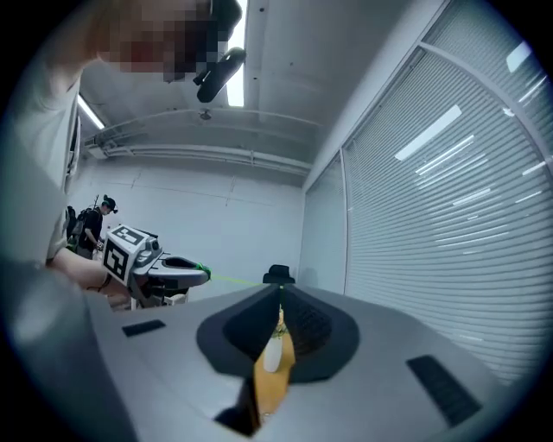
### How far into the scene is the spot at x=242, y=121, counting from the camera (feet)?
6.8

### The spot at x=216, y=197 is how far from the spot at x=225, y=186 (feet)?
0.9

### How far away does the spot at x=162, y=198 sit from the point where this was shot (feet)?
7.0

### Which is more close to camera, the spot at x=362, y=283 or the spot at x=259, y=226?
spot at x=362, y=283

### Give me the depth of the spot at x=222, y=187. Report lengths in feet.
7.7

### Checking: how far is the spot at x=216, y=197 from my camera right now (feet)?
7.5

